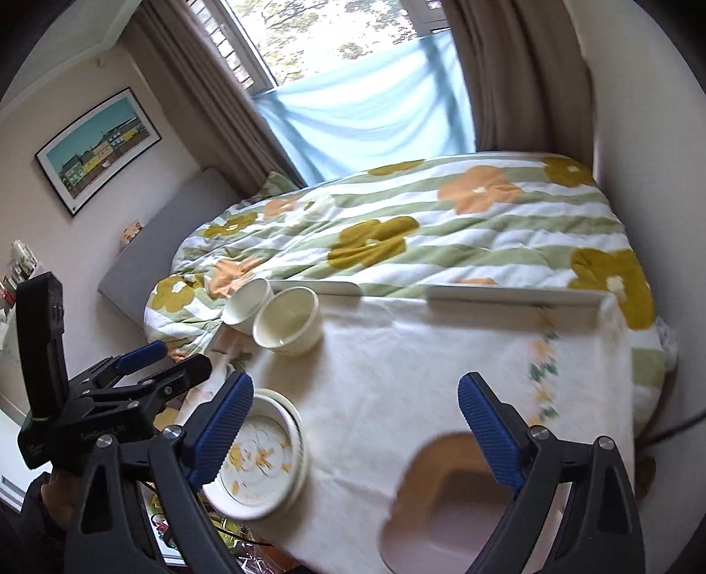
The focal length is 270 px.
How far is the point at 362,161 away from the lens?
1400mm

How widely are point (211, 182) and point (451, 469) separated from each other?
72.12 inches

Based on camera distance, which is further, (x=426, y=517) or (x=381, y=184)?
(x=381, y=184)

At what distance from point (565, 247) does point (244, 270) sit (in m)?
1.11

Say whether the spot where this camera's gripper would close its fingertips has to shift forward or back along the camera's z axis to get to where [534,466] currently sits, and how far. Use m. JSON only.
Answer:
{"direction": "back", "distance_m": 0.076}

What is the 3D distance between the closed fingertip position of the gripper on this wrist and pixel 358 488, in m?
0.20

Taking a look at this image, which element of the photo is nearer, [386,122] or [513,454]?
[513,454]

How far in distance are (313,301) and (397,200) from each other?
0.66m

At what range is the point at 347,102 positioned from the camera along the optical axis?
1.15 m

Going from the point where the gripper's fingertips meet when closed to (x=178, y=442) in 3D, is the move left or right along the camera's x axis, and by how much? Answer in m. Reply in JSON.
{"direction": "left", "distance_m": 0.057}

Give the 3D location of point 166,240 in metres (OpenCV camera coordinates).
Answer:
(-1.011, -0.318, 1.192)

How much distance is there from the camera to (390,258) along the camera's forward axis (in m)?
0.71

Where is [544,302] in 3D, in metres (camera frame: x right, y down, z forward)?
(0.236, 0.004, 0.275)

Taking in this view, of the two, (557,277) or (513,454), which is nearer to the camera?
(513,454)

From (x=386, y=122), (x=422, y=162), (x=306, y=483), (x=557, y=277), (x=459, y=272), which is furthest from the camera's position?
(x=386, y=122)

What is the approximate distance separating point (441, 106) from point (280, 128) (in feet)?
3.04

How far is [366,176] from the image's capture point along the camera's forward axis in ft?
3.60

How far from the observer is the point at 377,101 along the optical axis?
1.11 meters

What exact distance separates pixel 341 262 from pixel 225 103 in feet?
4.16

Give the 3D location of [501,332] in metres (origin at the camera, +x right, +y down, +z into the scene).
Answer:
(0.177, 0.039, 0.290)

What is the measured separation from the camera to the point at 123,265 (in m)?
0.98

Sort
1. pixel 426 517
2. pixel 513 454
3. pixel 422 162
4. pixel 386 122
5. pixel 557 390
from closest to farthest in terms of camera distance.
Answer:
pixel 513 454, pixel 426 517, pixel 557 390, pixel 422 162, pixel 386 122

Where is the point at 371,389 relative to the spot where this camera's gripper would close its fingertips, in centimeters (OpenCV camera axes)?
(2.0, 7.2, 18.5)

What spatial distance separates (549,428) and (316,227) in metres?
0.98

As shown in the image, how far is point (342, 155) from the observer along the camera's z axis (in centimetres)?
140.9

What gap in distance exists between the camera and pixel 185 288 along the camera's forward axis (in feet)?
3.31

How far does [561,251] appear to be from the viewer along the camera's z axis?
0.51 meters
